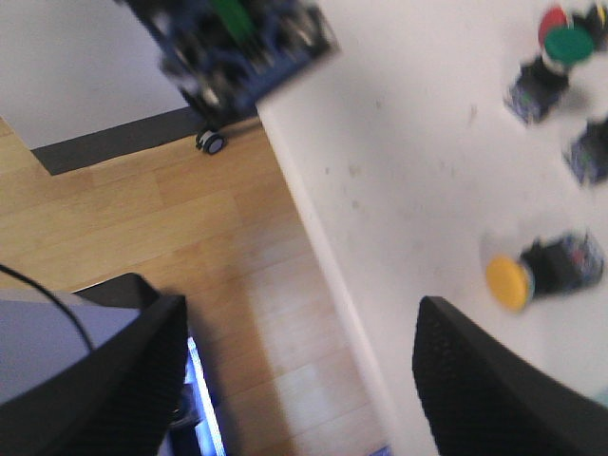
Operator: Which one is less deep in the scene, pixel (555, 329) or pixel (182, 255)?
Robot: Pixel (555, 329)
Operator: How far away does pixel (314, 319) sit from the point where this was shot in centimetres?
Robot: 108.2 centimeters
Operator: What distance separates pixel (231, 414) from the camera in centimetres?
Robot: 99.0 centimeters
Operator: If I'm looking through this camera, how far away is pixel (19, 94) in centimetres?
Robot: 91.0 centimeters
Operator: what is distance of pixel (145, 142) to the camera
Give it in centimetres.
Robot: 118.6 centimeters
Operator: i need the depth for pixel (109, 288)
Give it in centimetres.
Robot: 89.7 centimeters
